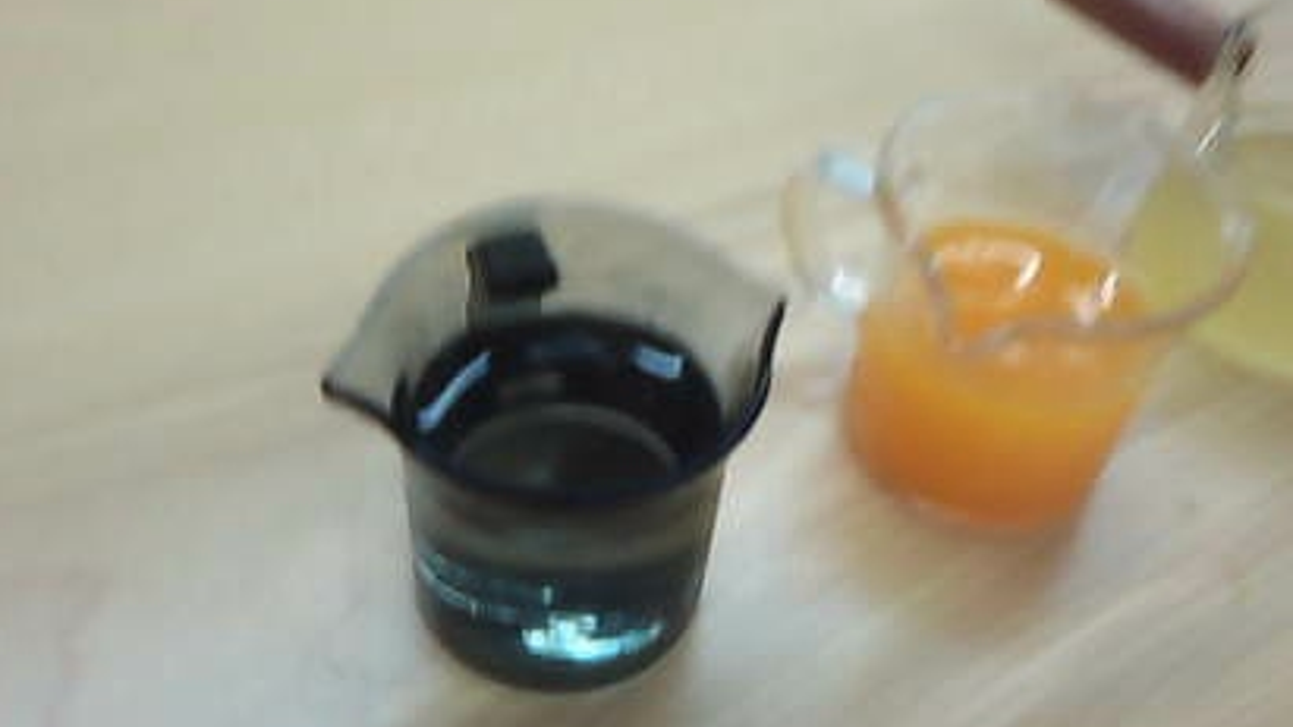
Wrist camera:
Ignore everything else; how wide is the measuring cup at (x=1011, y=303)?
Answer:
6.7 centimetres.
